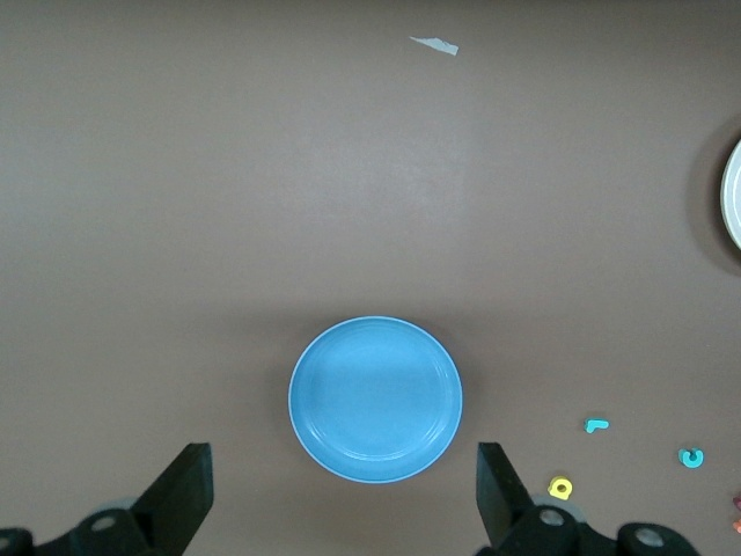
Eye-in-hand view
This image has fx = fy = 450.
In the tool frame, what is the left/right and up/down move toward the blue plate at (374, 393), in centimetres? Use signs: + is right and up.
(1.0, -9.9)
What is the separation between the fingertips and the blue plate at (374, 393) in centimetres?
37.2
